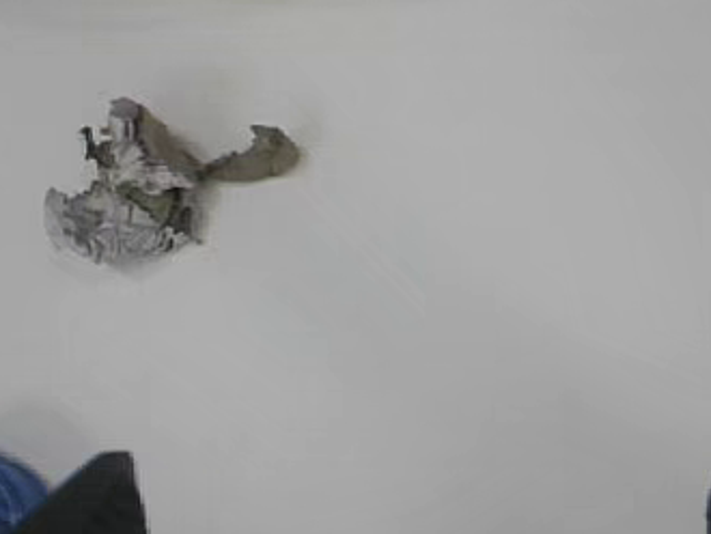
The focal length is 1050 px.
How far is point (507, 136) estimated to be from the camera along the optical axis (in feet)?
1.066

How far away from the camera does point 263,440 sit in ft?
1.040

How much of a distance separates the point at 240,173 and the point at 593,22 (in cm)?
12.1

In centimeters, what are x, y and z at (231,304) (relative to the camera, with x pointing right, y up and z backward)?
(-3.8, -1.2, -32.8)

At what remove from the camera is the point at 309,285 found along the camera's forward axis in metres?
0.325

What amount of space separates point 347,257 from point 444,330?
0.038 meters

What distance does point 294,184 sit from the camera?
1.095 feet

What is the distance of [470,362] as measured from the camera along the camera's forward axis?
31.1 cm

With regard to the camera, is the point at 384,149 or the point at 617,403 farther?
the point at 384,149

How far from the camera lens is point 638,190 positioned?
12.36 inches

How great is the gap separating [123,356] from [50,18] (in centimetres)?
11.8

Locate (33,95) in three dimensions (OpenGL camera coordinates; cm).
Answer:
(-10.5, 5.6, -35.6)

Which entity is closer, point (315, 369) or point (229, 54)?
point (315, 369)

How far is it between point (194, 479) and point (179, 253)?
0.228 feet

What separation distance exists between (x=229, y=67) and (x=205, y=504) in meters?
0.138

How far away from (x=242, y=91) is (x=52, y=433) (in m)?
0.121

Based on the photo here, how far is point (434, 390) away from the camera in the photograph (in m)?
0.311

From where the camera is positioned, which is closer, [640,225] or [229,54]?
[640,225]

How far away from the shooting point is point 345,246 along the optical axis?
0.326 meters

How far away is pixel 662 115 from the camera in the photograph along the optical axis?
318 mm

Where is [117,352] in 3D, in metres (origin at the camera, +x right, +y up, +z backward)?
(-0.073, -0.026, -0.331)
